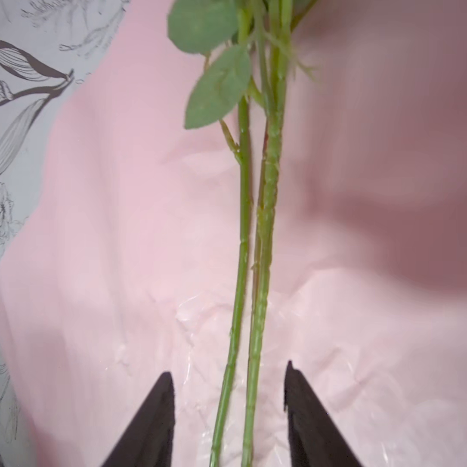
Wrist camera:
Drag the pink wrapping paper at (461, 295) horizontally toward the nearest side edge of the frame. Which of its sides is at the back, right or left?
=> left
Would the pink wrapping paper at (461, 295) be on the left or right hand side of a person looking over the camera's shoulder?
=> right
